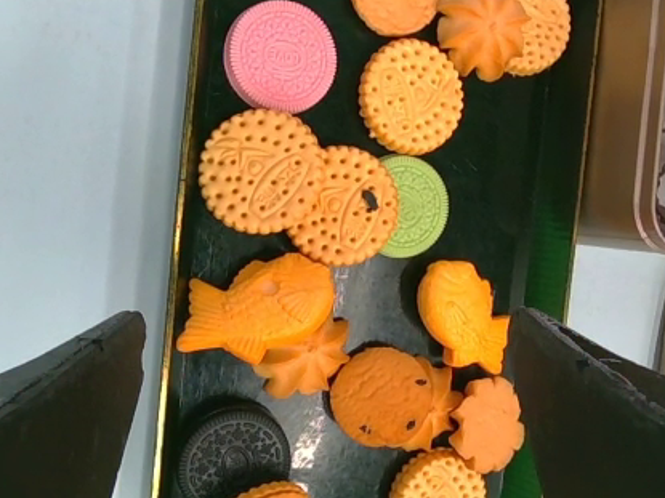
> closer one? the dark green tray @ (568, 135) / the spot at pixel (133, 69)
The spot at pixel (133, 69).
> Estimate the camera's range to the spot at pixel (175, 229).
22.5cm.
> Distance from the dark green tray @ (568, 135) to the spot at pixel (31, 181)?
23.3cm.
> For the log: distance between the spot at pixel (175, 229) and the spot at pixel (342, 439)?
12.1cm.
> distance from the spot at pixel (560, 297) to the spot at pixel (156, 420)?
18.8cm.
